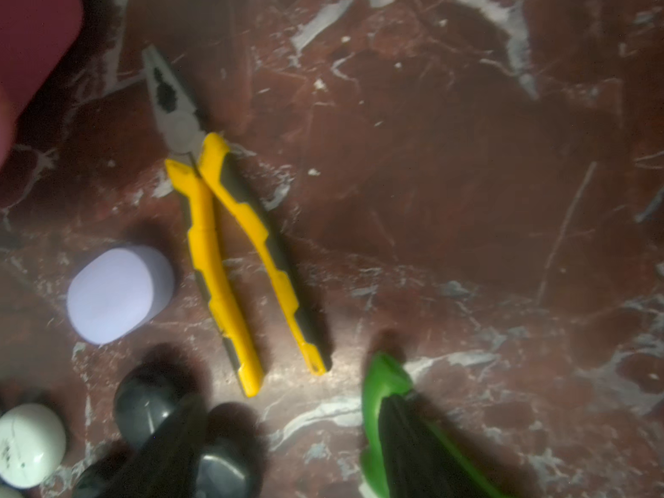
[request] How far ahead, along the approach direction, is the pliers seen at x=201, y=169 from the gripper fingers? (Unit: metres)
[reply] Approx. 0.082 metres
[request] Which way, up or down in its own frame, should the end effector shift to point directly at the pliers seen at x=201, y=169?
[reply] Up
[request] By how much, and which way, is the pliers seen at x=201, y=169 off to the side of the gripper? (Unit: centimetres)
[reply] Left: 4.5 centimetres
